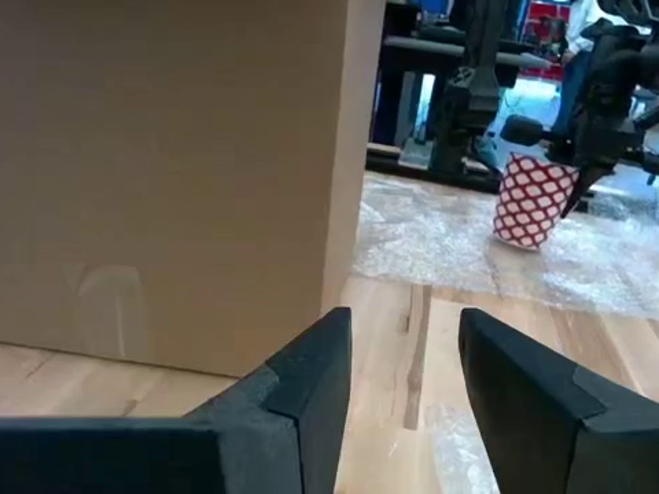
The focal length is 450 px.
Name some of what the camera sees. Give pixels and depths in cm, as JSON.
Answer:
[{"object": "red-and-white mug", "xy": [532, 201], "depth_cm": 50.4}]

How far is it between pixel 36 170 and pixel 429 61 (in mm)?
929

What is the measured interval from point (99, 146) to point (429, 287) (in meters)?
0.313

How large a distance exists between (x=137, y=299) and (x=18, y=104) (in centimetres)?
12.3

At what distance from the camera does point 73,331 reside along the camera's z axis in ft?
1.022

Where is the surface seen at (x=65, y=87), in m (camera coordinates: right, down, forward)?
(-0.130, -0.079, 0.231)

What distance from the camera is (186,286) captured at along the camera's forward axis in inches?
11.05

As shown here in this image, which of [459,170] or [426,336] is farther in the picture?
[459,170]

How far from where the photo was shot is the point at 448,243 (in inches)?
21.23

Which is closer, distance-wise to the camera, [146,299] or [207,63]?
[207,63]

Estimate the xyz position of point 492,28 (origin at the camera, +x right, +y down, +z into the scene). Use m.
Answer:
(0.234, -0.315, 0.620)

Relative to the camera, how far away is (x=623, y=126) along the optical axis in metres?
0.426

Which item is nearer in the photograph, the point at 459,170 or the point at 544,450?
the point at 544,450

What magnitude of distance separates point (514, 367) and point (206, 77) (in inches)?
7.89

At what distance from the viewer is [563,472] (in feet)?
0.191

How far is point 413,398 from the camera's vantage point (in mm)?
312

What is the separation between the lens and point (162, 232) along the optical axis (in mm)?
265

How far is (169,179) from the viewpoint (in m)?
0.248
